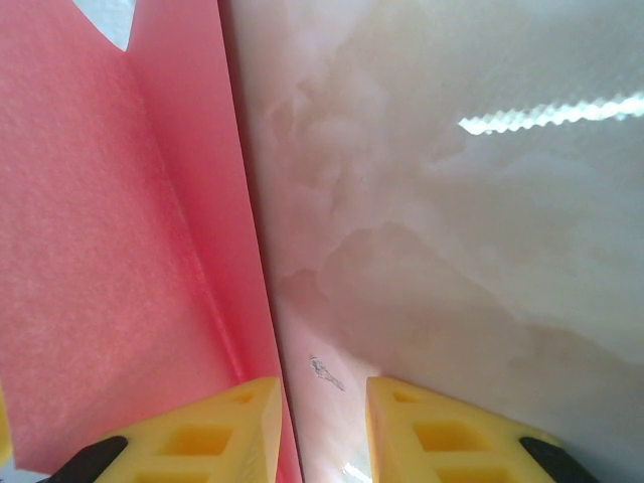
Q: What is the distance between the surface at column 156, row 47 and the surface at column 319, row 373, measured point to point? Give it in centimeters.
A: 10.0 cm
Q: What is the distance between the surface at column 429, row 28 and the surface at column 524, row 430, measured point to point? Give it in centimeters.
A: 6.6 cm
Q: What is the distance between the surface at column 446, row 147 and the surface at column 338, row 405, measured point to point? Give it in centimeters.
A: 7.7 cm
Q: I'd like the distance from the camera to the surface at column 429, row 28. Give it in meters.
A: 0.060 m
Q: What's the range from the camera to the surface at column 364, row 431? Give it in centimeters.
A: 10.4 cm
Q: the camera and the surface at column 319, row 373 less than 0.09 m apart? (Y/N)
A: N
